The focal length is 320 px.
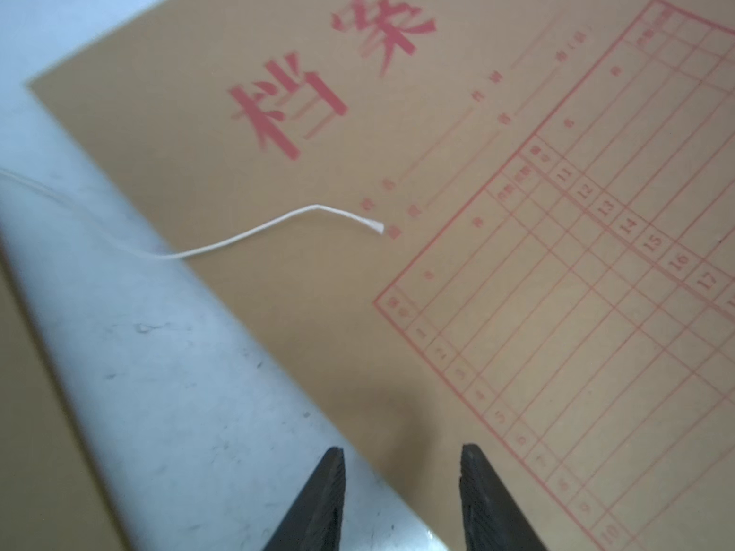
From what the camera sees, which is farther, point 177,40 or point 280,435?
point 177,40

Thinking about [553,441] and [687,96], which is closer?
[553,441]

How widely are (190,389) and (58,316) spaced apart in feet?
0.156

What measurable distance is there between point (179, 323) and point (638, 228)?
7.01 inches

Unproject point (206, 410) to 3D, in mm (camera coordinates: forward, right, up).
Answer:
(109, -53, -42)

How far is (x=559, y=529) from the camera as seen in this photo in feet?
0.342

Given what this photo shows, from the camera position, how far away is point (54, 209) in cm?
11.7

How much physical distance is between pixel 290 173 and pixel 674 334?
6.23 inches

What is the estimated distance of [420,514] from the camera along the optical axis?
0.354 ft

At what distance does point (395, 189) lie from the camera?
127mm

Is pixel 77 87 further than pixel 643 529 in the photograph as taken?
Yes

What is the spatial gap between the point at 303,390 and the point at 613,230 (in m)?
0.134

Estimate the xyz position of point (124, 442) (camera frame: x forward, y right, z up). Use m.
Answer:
(0.106, -0.076, -0.049)

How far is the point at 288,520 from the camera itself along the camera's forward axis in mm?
67

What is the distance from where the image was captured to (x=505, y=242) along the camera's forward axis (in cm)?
12.3

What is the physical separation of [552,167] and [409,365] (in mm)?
97

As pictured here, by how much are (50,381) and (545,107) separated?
0.205 metres

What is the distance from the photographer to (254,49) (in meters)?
0.136

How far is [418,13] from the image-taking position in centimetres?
14.2

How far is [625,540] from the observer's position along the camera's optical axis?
0.102 metres

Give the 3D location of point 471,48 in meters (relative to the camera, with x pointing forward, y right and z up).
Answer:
(0.140, 0.047, 0.095)
